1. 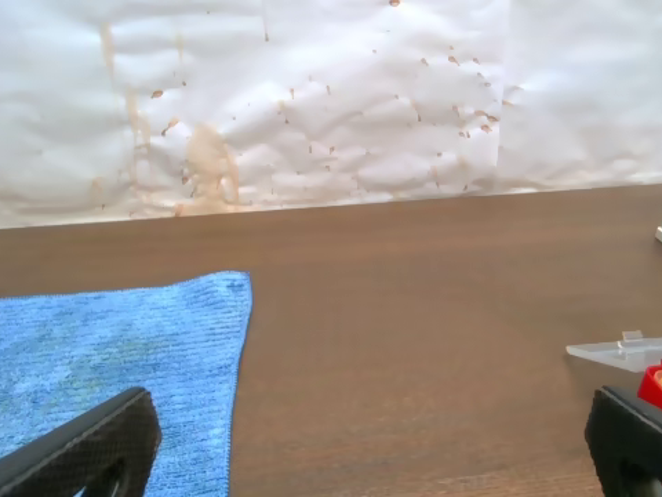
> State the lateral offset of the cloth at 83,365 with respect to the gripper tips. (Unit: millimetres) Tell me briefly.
Close to 232 millimetres to the left.
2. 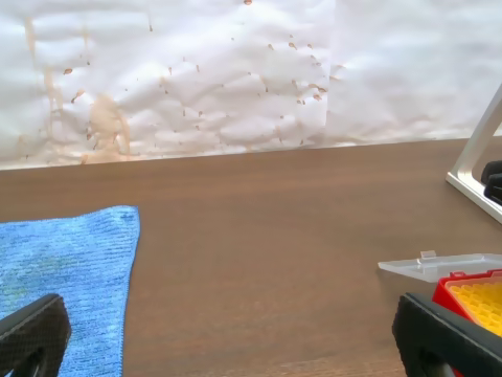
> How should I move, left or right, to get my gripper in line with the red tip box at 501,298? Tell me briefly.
It's right for the red tip box at 501,298.
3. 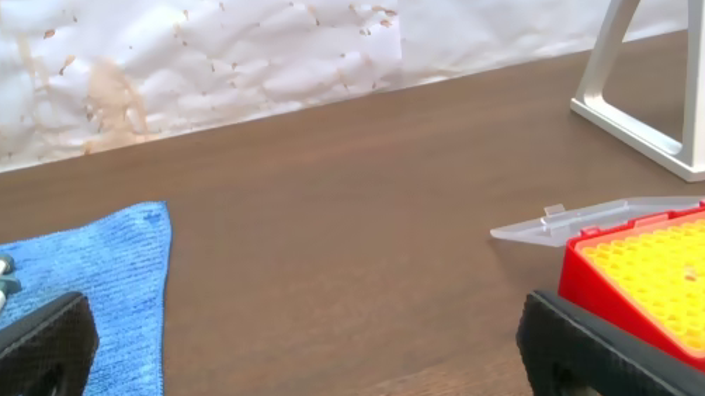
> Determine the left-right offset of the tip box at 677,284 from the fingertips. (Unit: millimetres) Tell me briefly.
Around 190 millimetres to the right.
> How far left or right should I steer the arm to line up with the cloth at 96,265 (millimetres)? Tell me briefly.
Probably 185 millimetres to the left.
